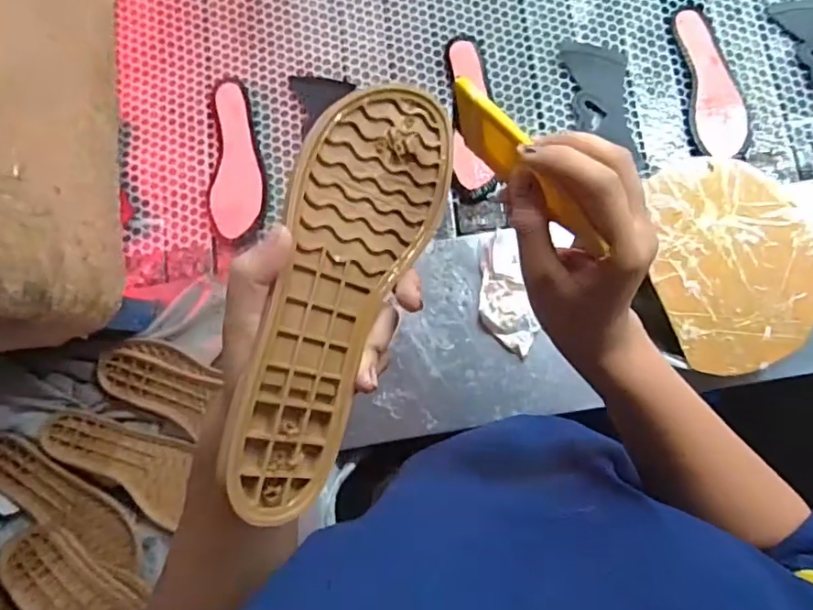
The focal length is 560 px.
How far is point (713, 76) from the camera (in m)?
0.753
